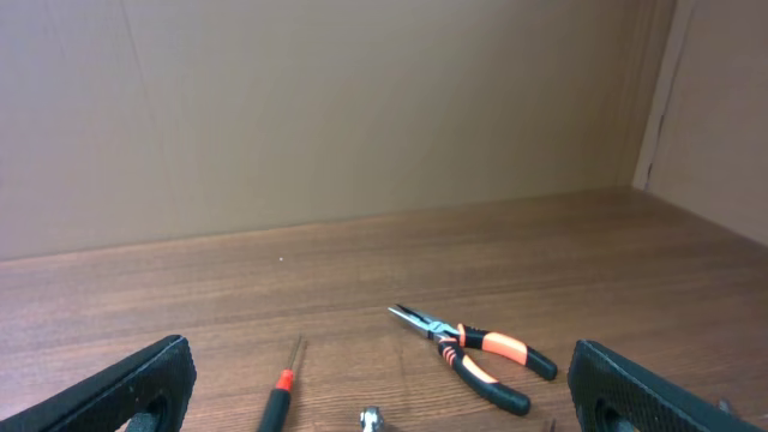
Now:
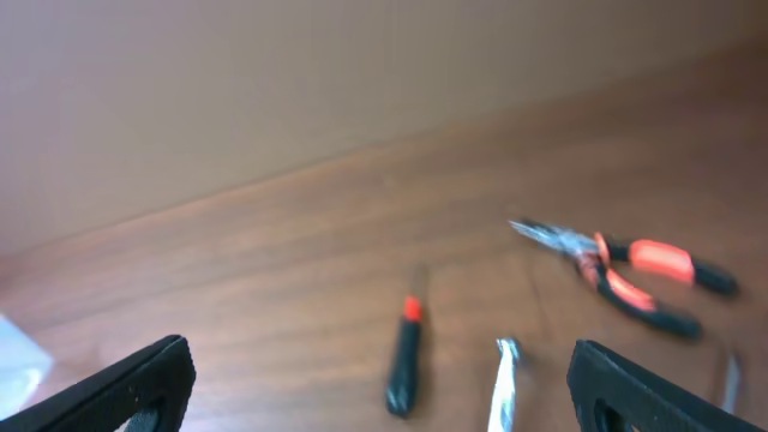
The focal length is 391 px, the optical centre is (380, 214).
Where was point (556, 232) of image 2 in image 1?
[427, 321]
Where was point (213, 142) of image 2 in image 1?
[107, 192]
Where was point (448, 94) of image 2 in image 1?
[352, 190]
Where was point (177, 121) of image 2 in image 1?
[71, 164]
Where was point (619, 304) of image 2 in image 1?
[469, 384]
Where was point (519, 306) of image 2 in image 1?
[386, 383]
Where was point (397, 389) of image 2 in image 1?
out of view
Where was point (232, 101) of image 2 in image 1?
[141, 156]
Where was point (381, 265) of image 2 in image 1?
[261, 336]
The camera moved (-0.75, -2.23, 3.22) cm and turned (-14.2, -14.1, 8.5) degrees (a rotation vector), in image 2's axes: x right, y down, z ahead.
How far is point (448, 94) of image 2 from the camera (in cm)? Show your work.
Same point in image 1: (352, 190)
Lens distortion: small
Without the rotation = (352, 190) rotated by (14.2, 14.1, -8.5) degrees = (439, 85)
Parallax in x = 439 - 448 = -9 px, too small to triangulate
Estimated depth ~ 56.0 cm
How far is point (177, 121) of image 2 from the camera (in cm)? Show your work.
Same point in image 1: (71, 164)
Lens distortion: small
Without the rotation = (71, 164) rotated by (14.2, 14.1, -8.5) degrees = (184, 112)
Parallax in y = 112 - 121 = -9 px, too small to triangulate
Estimated depth ~ 58.7 cm
